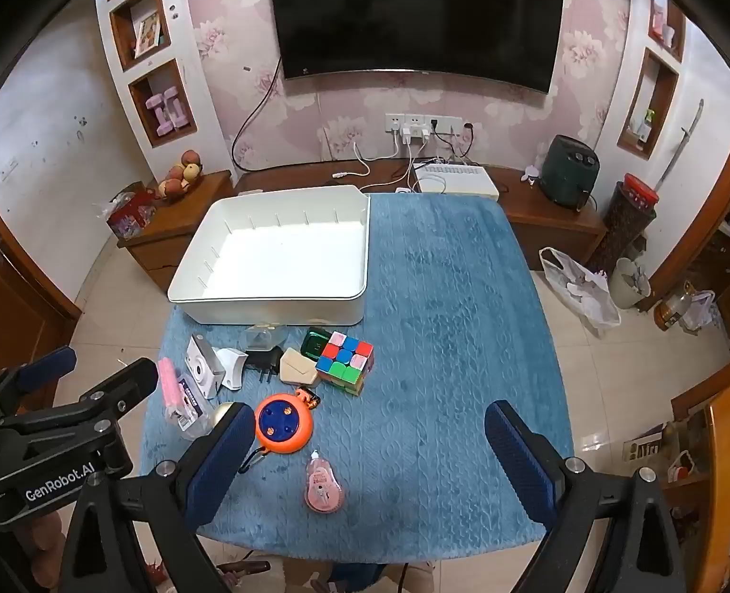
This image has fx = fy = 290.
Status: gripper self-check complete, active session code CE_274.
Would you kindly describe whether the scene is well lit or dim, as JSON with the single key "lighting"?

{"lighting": "well lit"}

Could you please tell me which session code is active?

The active session code is CE_274.

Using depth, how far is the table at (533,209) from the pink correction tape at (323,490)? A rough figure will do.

123 centimetres

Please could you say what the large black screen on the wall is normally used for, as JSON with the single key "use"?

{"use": "watching programmes and videos"}

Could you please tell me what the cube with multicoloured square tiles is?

A Rubik's cube-style puzzle

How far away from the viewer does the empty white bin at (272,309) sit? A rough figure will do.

39 centimetres

